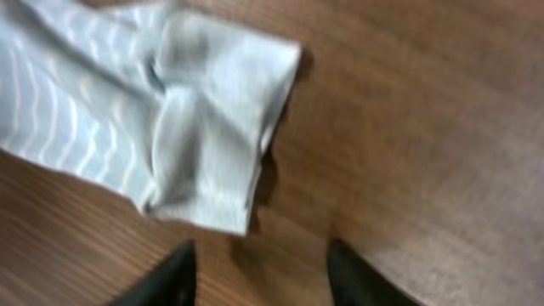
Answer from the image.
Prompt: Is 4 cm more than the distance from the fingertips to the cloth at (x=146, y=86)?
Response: Nope

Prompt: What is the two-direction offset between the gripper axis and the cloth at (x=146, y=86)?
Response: 4.2 cm to the left, then 5.2 cm up

